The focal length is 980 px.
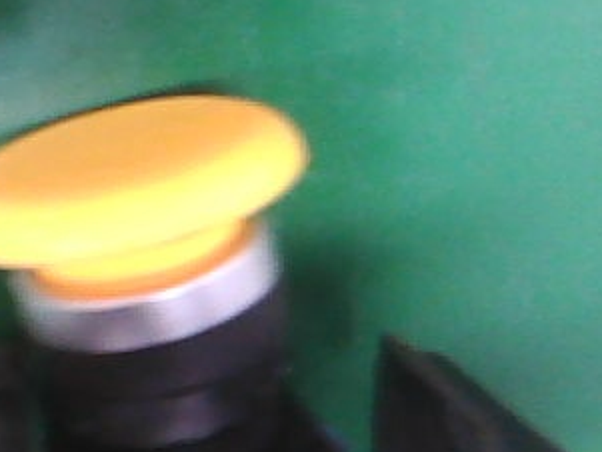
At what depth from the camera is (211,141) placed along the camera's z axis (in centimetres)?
11.6

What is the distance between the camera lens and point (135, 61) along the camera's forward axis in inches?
4.88

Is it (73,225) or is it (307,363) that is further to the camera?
(307,363)

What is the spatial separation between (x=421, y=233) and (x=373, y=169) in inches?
0.53

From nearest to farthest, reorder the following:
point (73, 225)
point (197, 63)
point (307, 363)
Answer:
1. point (73, 225)
2. point (197, 63)
3. point (307, 363)

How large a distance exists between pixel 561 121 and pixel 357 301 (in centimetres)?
4.1

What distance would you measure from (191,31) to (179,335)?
0.134 feet

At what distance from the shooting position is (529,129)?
0.151 metres

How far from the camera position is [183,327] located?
11.1 cm

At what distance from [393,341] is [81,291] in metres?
0.040

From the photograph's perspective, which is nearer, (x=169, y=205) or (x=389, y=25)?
(x=169, y=205)

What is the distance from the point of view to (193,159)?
0.113m

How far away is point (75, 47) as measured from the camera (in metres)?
0.120

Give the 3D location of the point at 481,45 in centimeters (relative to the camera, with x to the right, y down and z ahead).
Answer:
(2.6, -2.6, 14.4)

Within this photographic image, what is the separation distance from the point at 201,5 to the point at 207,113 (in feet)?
0.050

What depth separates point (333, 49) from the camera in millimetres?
134

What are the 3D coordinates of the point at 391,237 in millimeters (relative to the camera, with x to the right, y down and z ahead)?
(13, 2, 147)

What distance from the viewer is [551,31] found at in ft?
0.485

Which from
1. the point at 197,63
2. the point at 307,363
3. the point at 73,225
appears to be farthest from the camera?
the point at 307,363

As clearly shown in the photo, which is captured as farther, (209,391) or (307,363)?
(307,363)

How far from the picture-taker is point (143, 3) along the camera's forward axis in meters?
0.122

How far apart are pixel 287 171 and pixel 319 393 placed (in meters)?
0.046

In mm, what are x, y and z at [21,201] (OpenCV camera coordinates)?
(-32, -3, 109)
